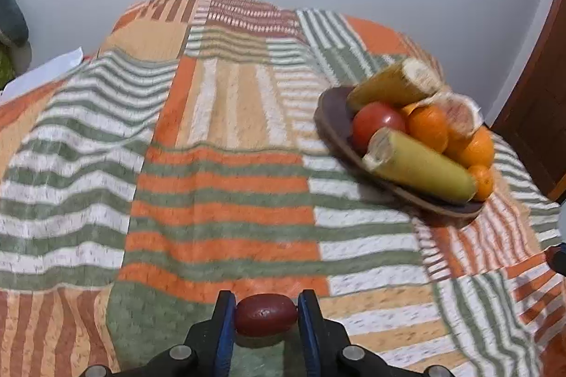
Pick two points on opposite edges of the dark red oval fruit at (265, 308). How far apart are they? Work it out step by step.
Physical size: about 1.9 cm
Opposite edges: (265, 293), (265, 337)
Apparent size = 337 - 293 = 44 px
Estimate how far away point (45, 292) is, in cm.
12.8
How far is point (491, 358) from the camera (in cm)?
12.9
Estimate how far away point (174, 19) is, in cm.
34.0
